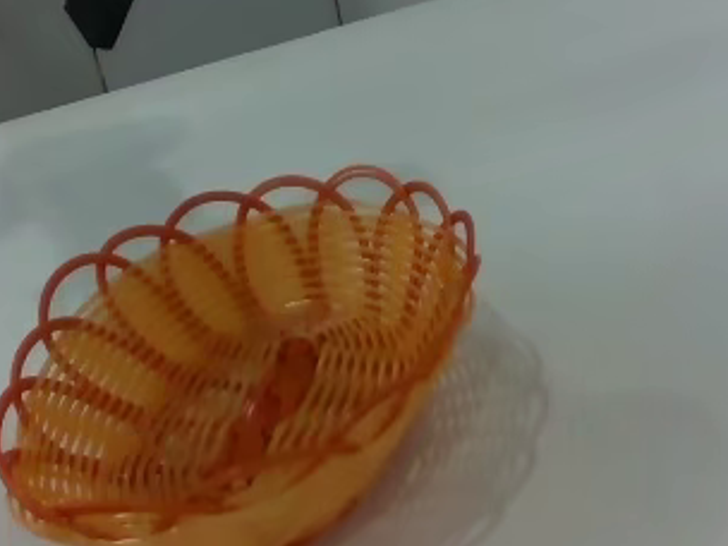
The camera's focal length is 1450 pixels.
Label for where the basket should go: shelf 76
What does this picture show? It shows an orange woven basket with a looped red rim on a white surface, with a dark red item inside it.
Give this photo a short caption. Woven basket on a white surface
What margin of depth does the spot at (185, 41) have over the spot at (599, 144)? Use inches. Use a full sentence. Depth-wise, the spot at (185, 41) exceeds the spot at (599, 144) by 62.6 in.
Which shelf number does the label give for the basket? The label gives shelf 76.
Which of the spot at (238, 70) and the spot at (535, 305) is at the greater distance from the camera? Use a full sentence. Of the pair the spot at (238, 70) and the spot at (535, 305), the one farther out is the spot at (238, 70).
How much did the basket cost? I can't tell the basket's price from the photo.
